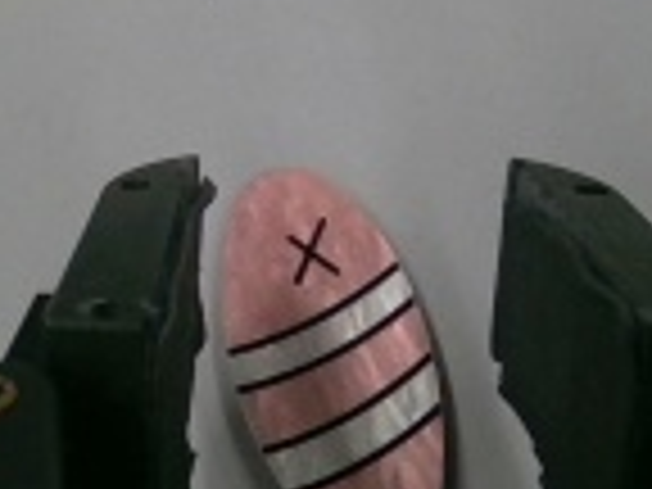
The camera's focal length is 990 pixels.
The pink fish at (x=341, y=414) appears at a camera distance of 4 inches.
The camera sees the surface at (x=219, y=192) at a depth of 5 inches.
In terms of distance to the camera, between the surface at (x=124, y=287) and the surface at (x=441, y=47) the larger belongs to the surface at (x=441, y=47).
The distance between the lens and the surface at (x=581, y=373) is 3 inches.
Looking through the camera, the surface at (x=79, y=47) is about 5 inches away.
